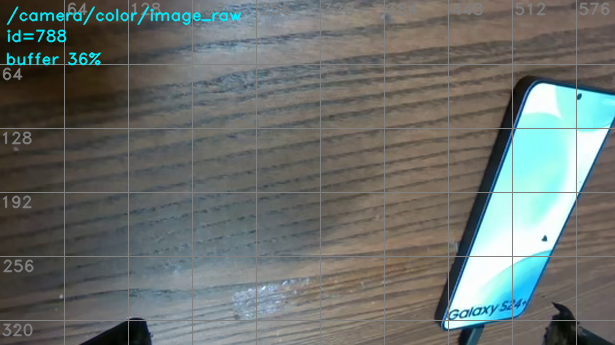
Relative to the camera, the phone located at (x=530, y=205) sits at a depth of 8.4 inches.
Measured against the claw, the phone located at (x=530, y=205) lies right.
